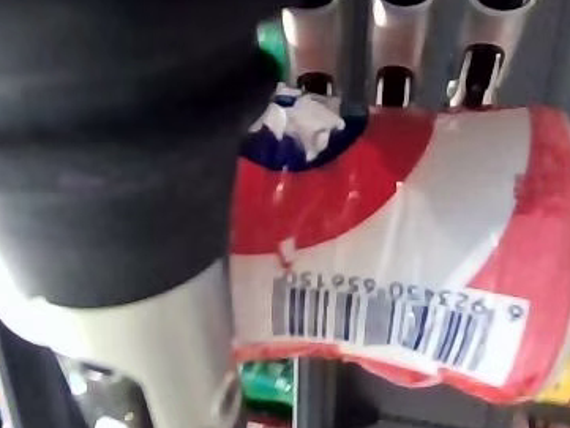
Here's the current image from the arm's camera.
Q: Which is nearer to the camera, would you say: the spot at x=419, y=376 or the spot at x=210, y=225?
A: the spot at x=210, y=225
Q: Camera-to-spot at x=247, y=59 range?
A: about 6.0 cm
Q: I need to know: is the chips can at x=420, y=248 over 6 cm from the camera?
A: yep
